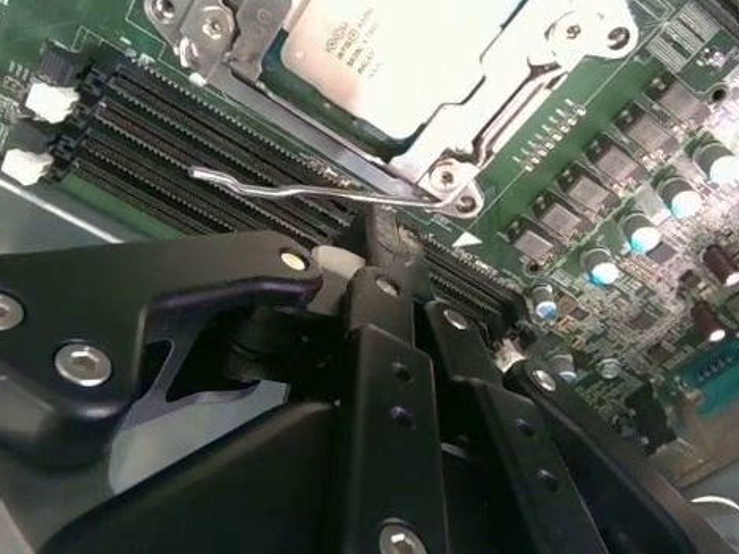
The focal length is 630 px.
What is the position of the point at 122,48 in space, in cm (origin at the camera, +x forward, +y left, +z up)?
(15.5, 6.3, 5.8)

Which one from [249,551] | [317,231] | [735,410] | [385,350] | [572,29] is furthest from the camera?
[735,410]

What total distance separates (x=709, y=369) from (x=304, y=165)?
153 mm

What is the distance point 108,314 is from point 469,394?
0.056m

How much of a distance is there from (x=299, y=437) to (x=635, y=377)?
178 mm

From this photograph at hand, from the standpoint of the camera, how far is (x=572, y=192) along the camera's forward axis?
6.81 inches

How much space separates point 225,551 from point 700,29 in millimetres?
159

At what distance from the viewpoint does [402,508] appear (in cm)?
6.8

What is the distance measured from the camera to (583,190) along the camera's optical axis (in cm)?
17.3

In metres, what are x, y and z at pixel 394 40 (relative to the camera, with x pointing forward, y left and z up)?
(0.147, -0.006, 0.056)

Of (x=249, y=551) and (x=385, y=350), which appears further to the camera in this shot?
(x=385, y=350)

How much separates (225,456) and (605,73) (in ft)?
0.451

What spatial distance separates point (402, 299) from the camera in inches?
4.73

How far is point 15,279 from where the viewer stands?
7.5 cm

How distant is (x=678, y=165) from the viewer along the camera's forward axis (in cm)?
17.6

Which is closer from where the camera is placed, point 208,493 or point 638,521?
point 208,493

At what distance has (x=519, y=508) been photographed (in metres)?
0.079

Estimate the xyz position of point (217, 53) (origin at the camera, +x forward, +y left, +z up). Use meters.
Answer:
(0.151, 0.037, 0.055)

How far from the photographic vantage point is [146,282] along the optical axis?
8.7cm

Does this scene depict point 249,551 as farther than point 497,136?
No

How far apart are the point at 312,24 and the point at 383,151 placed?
38 millimetres

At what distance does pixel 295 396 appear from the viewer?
0.364ft

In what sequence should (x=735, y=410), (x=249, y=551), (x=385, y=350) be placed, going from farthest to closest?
(x=735, y=410) > (x=385, y=350) > (x=249, y=551)
